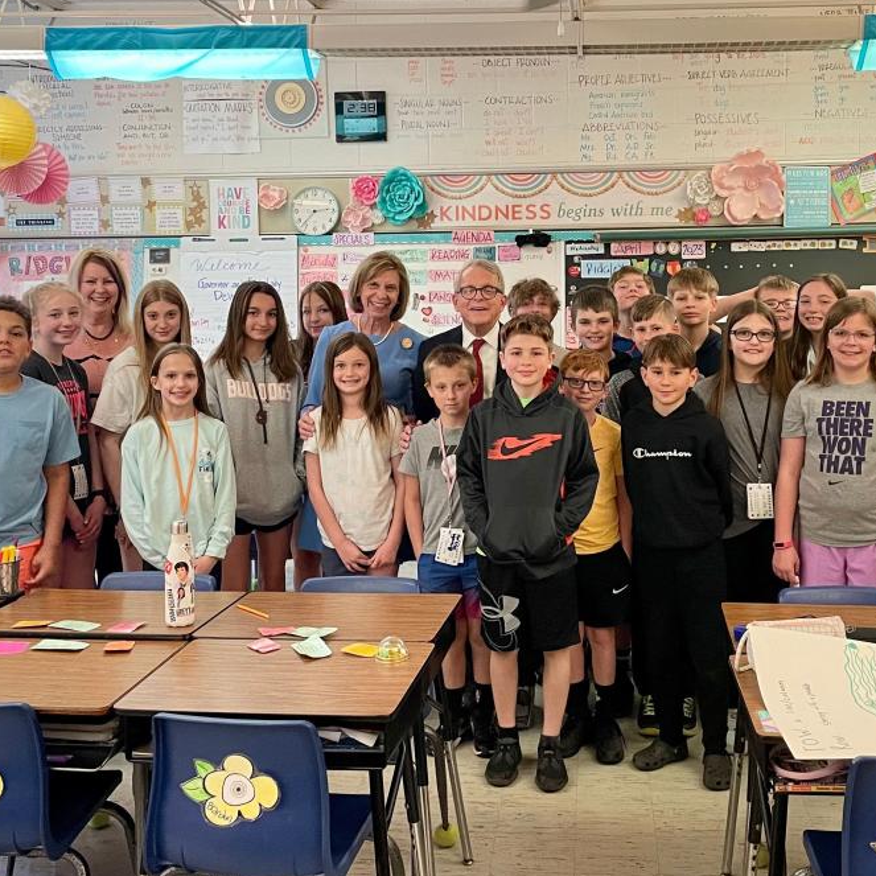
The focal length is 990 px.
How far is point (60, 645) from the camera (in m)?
2.436
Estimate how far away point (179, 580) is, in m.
2.574
